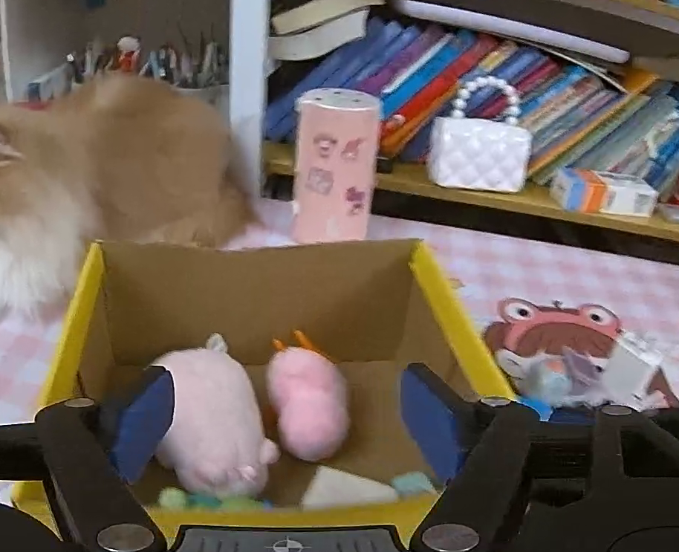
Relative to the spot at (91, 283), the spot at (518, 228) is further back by 40 cm.
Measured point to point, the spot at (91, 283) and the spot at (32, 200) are 14 cm apart.
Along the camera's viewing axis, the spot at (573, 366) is 41 cm out.
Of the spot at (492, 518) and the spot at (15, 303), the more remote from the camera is the spot at (15, 303).
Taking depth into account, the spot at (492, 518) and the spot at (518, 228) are 71 cm apart.
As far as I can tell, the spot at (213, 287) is 39 cm from the camera.
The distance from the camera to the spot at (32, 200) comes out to 41 cm.
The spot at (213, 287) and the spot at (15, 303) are 21 cm apart.
